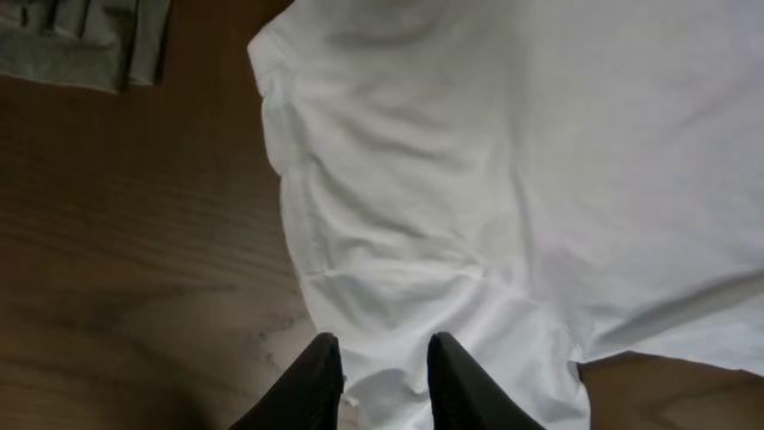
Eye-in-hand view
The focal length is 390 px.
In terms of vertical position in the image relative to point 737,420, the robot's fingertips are further up.
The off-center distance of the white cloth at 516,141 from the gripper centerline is 8.2 centimetres right.
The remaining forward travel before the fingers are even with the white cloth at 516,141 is 16.5 centimetres.
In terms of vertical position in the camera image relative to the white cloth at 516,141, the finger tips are further down.
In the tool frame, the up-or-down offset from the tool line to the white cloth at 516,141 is 0.8 centimetres up.
